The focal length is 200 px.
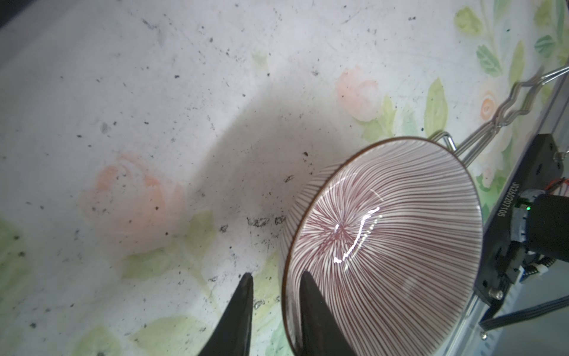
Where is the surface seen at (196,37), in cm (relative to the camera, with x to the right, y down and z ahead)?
(-4.4, -6.9, 11.0)

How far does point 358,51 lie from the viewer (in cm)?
14.7

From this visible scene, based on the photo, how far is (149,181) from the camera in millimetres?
107

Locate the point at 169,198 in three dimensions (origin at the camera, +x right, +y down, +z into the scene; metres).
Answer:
(-0.060, 0.014, 0.111)

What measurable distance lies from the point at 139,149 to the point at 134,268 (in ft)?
0.199

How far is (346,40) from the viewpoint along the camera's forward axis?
143mm

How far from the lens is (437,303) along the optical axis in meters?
0.114

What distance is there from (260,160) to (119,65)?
0.085 m

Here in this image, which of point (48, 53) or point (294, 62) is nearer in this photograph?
point (48, 53)

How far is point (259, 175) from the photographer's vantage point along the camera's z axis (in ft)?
0.420

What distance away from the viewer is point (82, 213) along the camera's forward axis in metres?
0.099

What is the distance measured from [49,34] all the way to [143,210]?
8.5 centimetres

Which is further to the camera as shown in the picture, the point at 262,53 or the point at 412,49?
the point at 412,49

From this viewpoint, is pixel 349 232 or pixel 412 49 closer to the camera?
pixel 349 232

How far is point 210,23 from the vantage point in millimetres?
112

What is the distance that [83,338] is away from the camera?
0.103 metres

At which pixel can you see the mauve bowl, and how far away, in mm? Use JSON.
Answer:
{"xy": [384, 246], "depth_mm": 135}

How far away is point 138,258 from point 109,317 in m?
0.032
